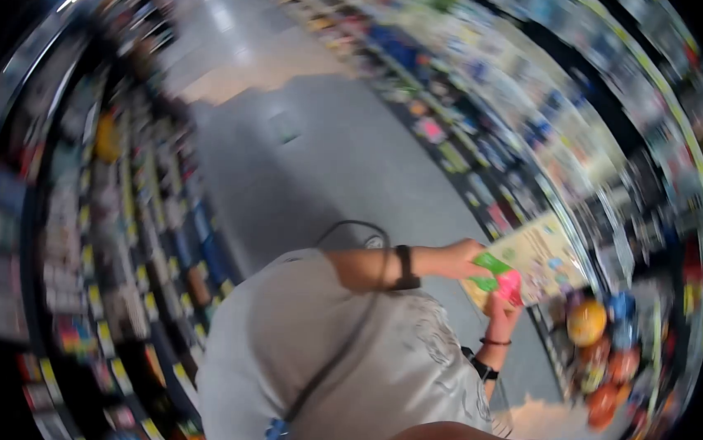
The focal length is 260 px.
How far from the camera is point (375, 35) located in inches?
53.04

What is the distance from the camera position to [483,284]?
41.1 centimetres

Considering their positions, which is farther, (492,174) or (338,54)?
(338,54)

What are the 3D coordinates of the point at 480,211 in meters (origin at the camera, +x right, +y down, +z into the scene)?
(0.769, -0.049, 1.376)

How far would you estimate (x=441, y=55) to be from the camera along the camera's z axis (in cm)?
99.0

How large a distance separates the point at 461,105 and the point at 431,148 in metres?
0.403

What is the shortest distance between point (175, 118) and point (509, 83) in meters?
2.130

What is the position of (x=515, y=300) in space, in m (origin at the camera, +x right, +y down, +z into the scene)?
(0.301, 0.150, 0.380)

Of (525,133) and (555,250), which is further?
(525,133)

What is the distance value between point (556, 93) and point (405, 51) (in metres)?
0.884

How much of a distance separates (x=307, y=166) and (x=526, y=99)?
51.90 inches

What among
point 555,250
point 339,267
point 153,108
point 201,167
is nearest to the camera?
point 555,250

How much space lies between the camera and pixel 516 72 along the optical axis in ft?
2.467

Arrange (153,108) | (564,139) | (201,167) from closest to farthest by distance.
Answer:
(564,139)
(153,108)
(201,167)

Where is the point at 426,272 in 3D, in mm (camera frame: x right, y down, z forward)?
(130, 91, 425)

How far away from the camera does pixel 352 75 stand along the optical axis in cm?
163.7

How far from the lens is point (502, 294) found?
0.393 metres

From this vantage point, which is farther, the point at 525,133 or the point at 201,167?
the point at 201,167

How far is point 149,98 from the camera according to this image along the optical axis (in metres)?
1.154

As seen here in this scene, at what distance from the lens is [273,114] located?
1674mm

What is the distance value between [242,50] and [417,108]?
1905 mm

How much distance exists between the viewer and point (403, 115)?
1576 millimetres

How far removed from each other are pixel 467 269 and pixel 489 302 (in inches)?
3.40
